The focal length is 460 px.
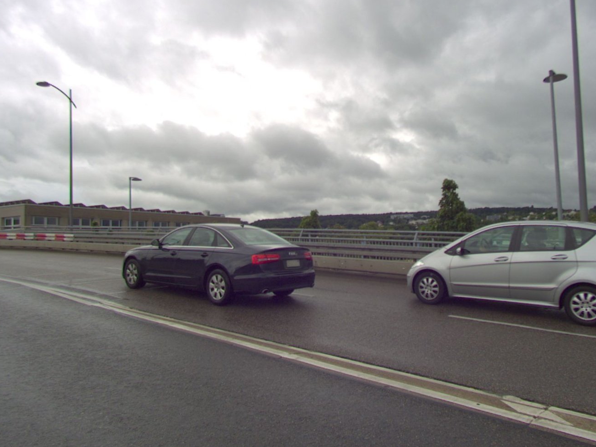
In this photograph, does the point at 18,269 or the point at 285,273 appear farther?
the point at 18,269

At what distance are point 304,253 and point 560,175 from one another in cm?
933

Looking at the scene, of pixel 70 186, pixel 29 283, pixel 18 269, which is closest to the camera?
pixel 29 283

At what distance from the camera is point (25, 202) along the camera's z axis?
194 ft

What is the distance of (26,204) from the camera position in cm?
5941

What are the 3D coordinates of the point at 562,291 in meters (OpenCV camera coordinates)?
(4.09, 1.03, 6.96)

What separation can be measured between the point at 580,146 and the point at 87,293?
418 inches

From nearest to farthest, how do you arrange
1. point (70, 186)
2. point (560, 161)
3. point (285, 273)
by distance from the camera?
point (285, 273)
point (560, 161)
point (70, 186)

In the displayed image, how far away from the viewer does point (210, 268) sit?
8.31 meters

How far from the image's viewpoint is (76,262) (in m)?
18.3

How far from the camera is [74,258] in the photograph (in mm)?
20654

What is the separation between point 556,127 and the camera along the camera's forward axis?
12.7 meters

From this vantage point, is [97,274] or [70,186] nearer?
[97,274]

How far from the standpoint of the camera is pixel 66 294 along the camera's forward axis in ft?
30.6

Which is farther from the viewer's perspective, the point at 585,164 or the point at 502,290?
the point at 585,164

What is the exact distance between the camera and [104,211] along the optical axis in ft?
222

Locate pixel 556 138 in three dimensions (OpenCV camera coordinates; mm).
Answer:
(7347, -2348, 12738)

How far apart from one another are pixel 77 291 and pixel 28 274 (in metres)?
4.79

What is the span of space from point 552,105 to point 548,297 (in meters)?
7.88

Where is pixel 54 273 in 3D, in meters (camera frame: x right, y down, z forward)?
(-7.26, 1.43, 13.84)

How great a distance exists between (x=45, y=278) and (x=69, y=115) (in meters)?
15.8

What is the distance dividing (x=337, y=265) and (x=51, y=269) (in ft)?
36.8

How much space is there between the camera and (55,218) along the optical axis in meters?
61.0
